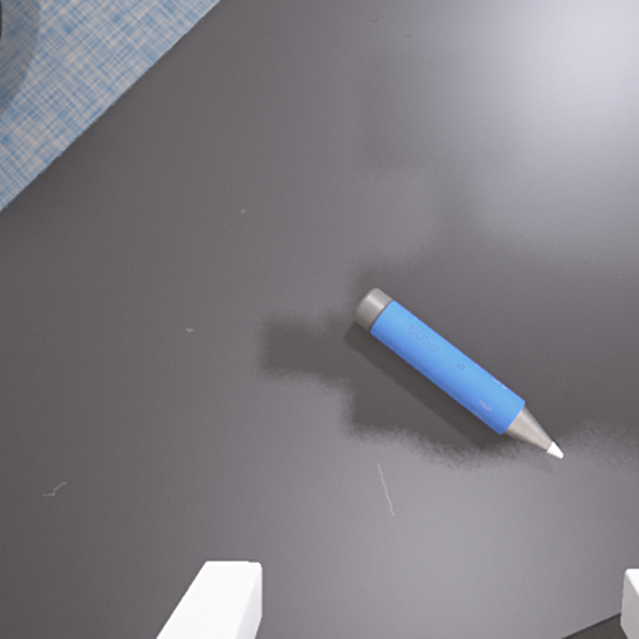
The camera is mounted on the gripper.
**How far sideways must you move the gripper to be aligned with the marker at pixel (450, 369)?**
0.4 inches right

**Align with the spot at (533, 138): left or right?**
right

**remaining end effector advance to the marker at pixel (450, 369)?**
4.3 inches

